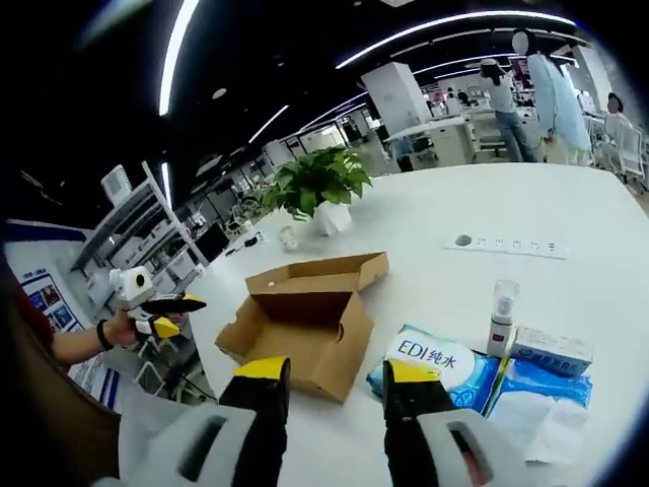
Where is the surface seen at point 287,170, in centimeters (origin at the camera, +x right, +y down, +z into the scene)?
(-14.8, -27.2, 59.3)

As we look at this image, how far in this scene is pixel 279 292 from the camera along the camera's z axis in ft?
1.398

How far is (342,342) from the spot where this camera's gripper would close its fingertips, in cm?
15.4

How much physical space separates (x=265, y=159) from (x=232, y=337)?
6.055m

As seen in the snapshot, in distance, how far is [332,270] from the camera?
1.721 feet

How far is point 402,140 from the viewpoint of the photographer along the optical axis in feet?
11.856

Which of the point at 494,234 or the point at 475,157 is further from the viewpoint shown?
the point at 475,157

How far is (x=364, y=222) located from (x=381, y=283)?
1.093 feet

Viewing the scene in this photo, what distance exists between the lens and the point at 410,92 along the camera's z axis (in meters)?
3.566

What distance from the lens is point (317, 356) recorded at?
35.4 centimetres

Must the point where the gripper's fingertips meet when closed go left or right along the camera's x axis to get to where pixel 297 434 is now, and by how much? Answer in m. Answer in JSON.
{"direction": "left", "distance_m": 0.070}

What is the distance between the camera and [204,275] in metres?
1.248

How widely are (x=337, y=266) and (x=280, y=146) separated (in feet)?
19.807

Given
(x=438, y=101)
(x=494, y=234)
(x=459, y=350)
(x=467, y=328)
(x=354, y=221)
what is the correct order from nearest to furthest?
1. (x=459, y=350)
2. (x=467, y=328)
3. (x=494, y=234)
4. (x=354, y=221)
5. (x=438, y=101)

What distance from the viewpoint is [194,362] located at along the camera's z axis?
66.24 inches

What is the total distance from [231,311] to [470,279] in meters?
0.685

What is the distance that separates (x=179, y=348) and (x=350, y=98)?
6.272 metres

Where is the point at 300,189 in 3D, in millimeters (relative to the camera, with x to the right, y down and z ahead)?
(-110, -221, 624)

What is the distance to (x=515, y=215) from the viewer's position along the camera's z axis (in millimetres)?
385

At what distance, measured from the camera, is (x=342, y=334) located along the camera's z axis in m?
0.278

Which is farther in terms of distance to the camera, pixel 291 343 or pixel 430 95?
pixel 430 95

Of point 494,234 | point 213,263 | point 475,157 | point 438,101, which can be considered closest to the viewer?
point 494,234

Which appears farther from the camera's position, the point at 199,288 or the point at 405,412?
the point at 199,288

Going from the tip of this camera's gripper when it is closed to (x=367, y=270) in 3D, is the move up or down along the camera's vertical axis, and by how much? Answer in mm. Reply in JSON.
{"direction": "up", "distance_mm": 40}

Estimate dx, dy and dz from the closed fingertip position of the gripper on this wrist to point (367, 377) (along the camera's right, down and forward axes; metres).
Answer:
(0.027, 0.090, 0.109)

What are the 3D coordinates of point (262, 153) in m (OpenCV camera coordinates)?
(-2.107, -3.040, 5.240)

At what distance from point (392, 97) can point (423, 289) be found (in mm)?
5375
